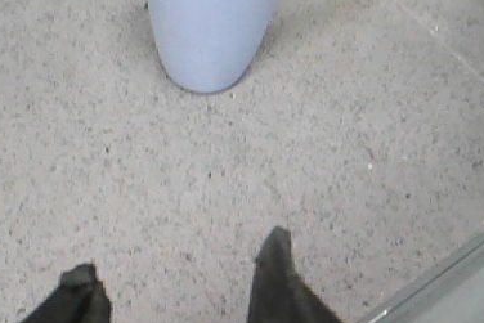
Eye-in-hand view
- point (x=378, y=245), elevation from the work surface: 0.0 cm
